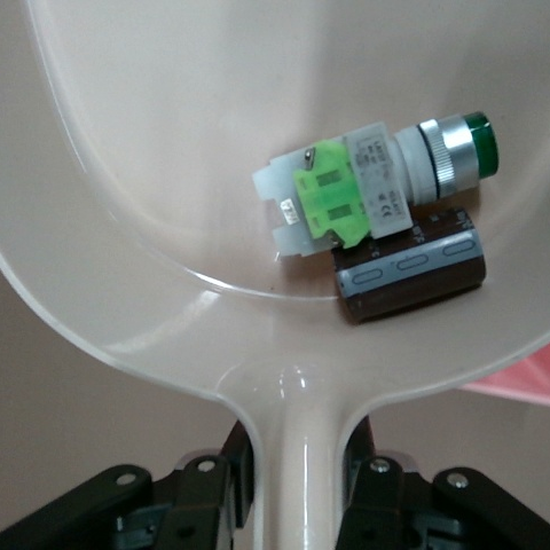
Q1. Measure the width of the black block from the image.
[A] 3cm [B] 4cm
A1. [A] 3cm

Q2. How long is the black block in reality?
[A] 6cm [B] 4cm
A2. [A] 6cm

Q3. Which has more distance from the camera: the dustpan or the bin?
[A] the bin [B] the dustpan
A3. [A] the bin

